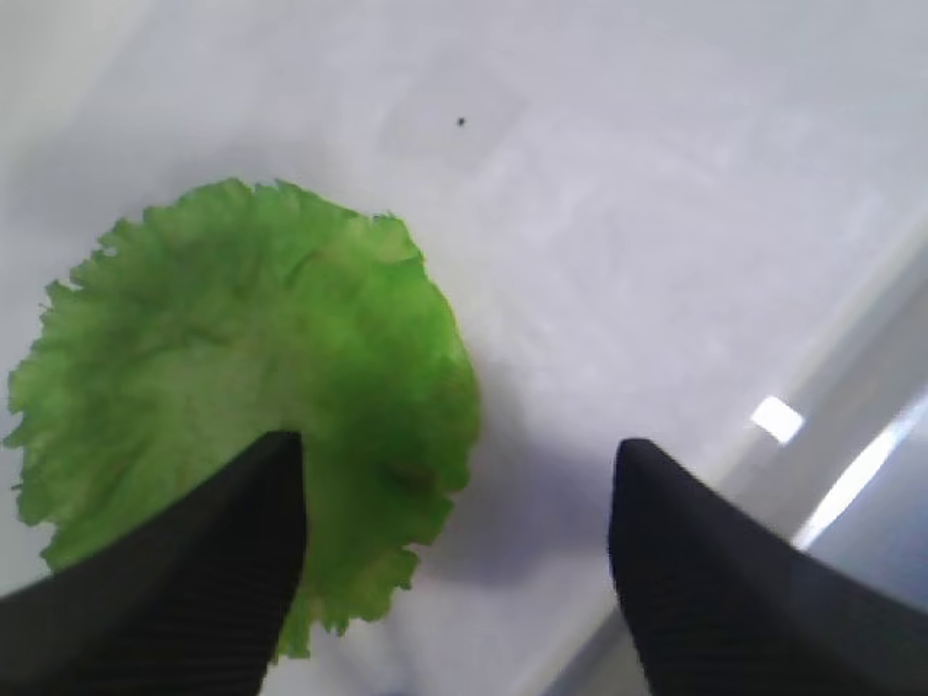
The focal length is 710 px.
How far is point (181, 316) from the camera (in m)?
0.178
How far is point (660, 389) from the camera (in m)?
0.175
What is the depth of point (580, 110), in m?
0.183
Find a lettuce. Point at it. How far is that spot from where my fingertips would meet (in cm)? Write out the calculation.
Where the fingertips would meet: at (465, 471), depth: about 12.2 cm
Lettuce: at (216, 361), depth: about 17.5 cm
Ahead = object depth - fingertip depth = 17.5 - 12.2 = 5.3 cm
Right of the fingertips: about -6.2 cm
Down from the fingertips: about -1.6 cm
Total distance = sqrt(ahead^2 + right^2 + down^2) = sqrt(5.3^2 + (-6.2)^2 + (-1.6)^2) = 8.3 cm
